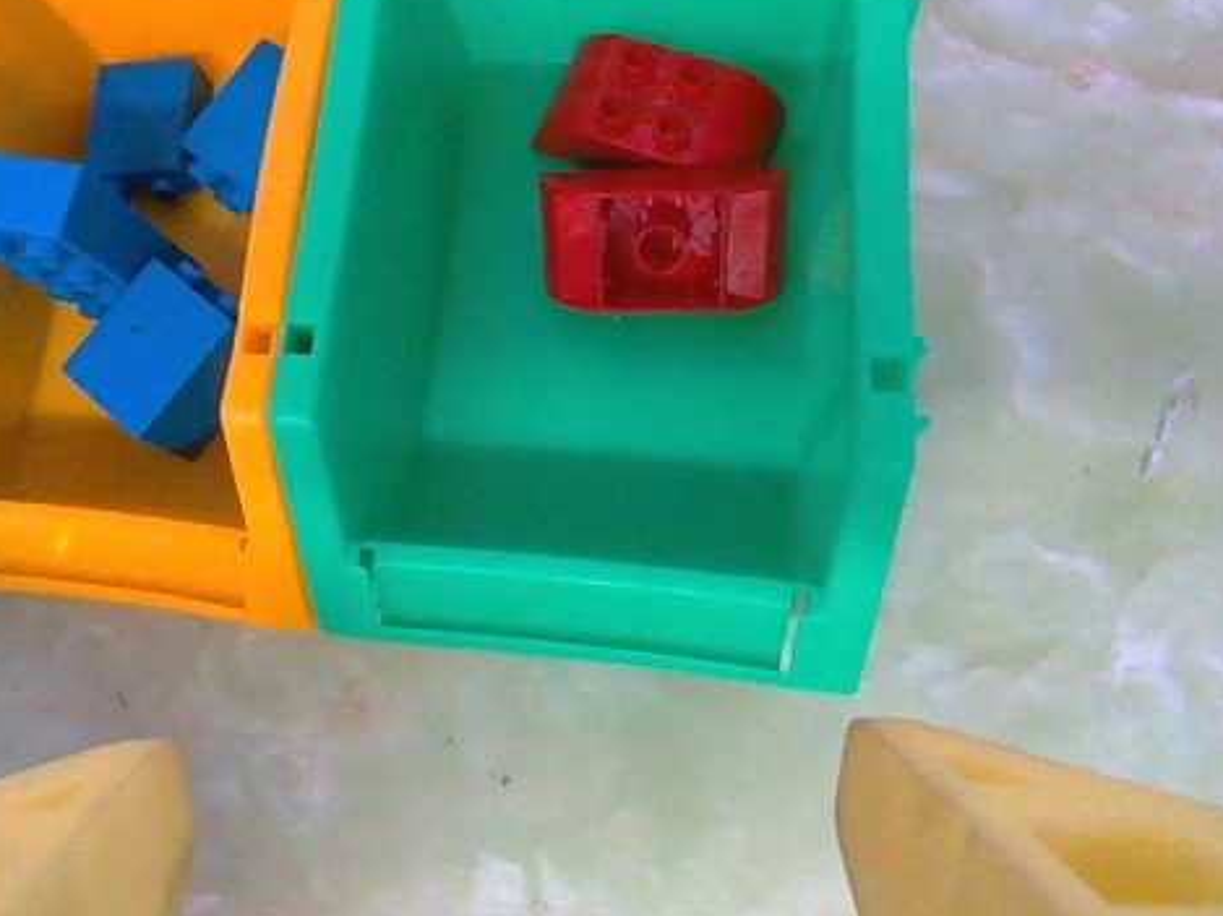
Prompt: Which of these is longer in real life, the green rectangular plastic bin near (522,476) or the red lego near (668,236)? Return JSON.
Response: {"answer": "green rectangular plastic bin"}

Prompt: Looking from the red lego near (668,236) in the image, is the green rectangular plastic bin near (522,476) up or down? Return JSON.
Response: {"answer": "down"}

